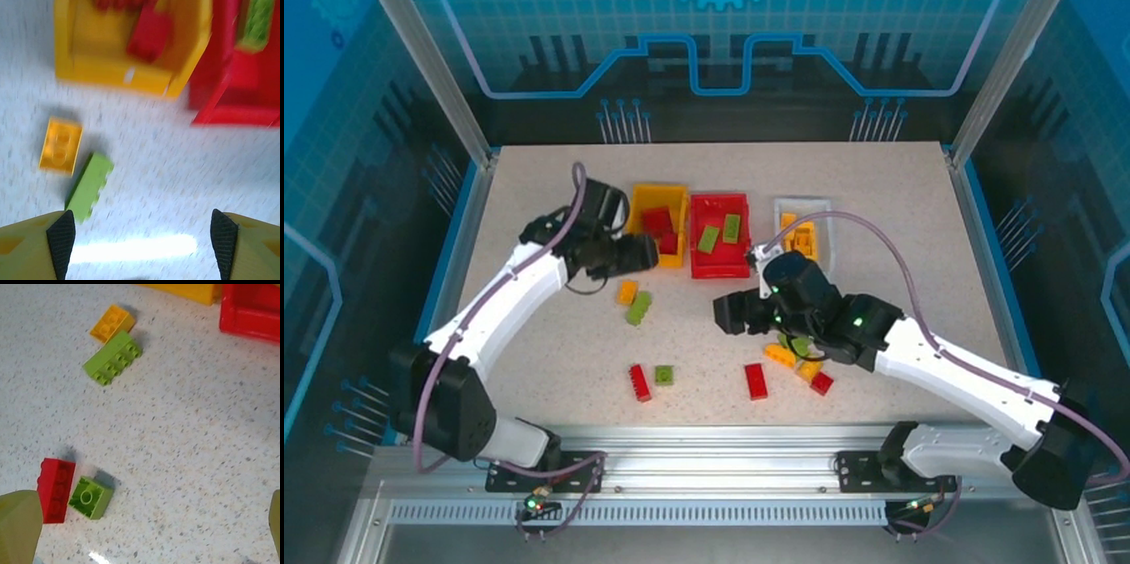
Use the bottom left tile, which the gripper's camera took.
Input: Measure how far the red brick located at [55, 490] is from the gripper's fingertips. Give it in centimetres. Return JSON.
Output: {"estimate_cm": 25.5}
